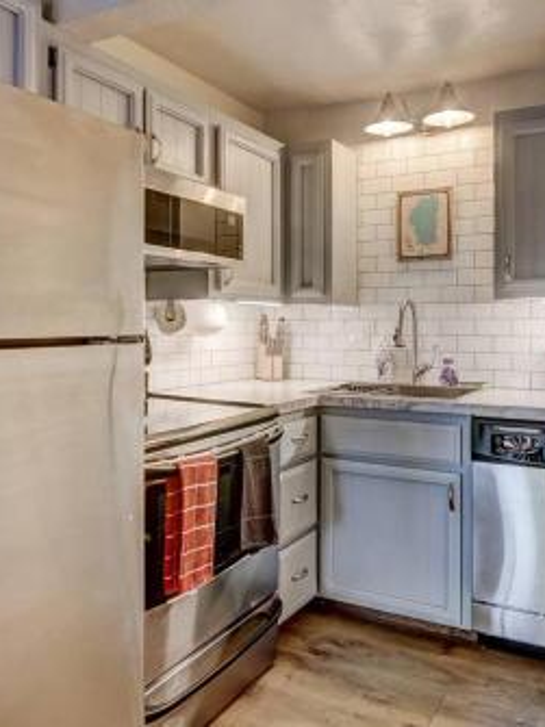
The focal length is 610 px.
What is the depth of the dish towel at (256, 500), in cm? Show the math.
Opposite edges: (258, 439), (258, 549)
True size ≈ 38.4 cm
Apparent size = 549 - 439 = 110 px
Depth = focal length · true size / apparent size = 610 · 38.4 / 110 = 212.9 cm
